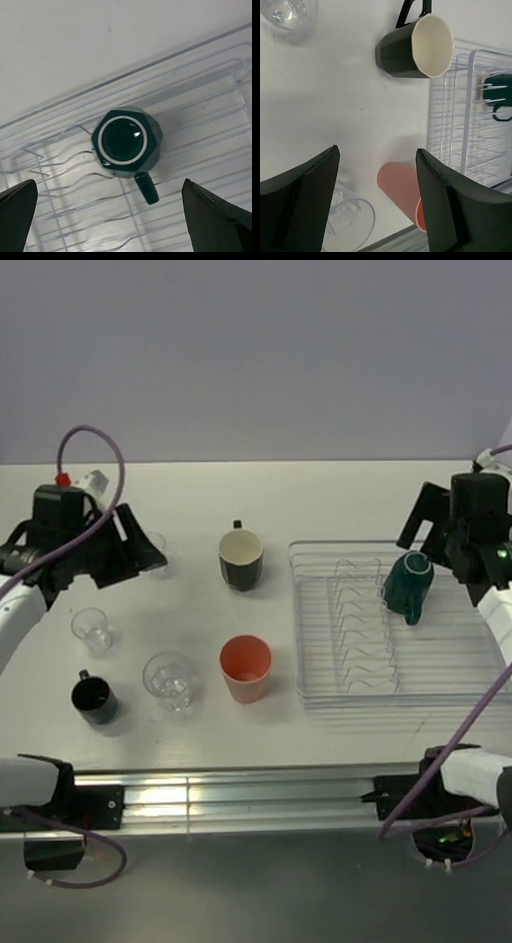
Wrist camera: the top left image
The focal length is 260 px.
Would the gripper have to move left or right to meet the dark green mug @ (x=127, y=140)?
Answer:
right
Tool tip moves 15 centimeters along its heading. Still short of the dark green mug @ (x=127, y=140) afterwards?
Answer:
no
